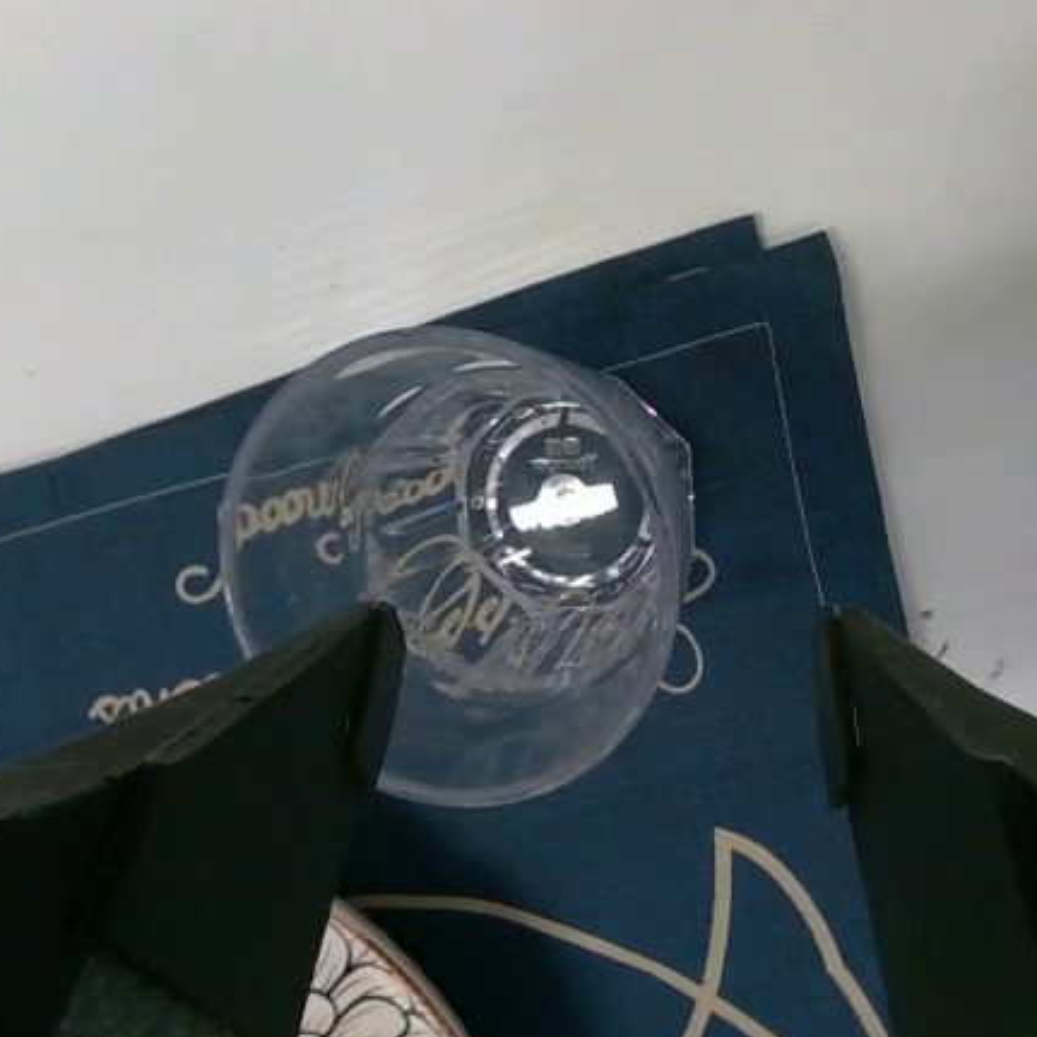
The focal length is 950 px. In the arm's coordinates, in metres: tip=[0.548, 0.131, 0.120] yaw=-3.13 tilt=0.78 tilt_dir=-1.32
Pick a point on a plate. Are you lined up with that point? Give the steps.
Plate: pixel (381, 1030)
Going straight down, the gripper lands at: (703, 540)
Error right in the picture ≈ -0.093 m
Error up in the picture ≈ -0.148 m
Picture right, in the arm's axes = (cos(yaw), sin(yaw)) = (cos(-3.13), sin(-3.13)) = (-1.000, -0.012)
Picture up, in the arm's axes = (-sin(yaw), cos(yaw)) = (0.012, -1.000)
Move = error right × picture right + error up × picture up = -0.093 × (-1.000, -0.012) + (-0.148) × (0.012, -1.000) = (0.091, 0.149) m
Goal = tip + move = (0.548, 0.131) + (0.091, 0.149) = (0.639, 0.280) m
Distance to move = √(0.091² + 0.149²) = 0.175 m
Lined up (within 0.02 m)? 0.175 ≥ 0.02, so no
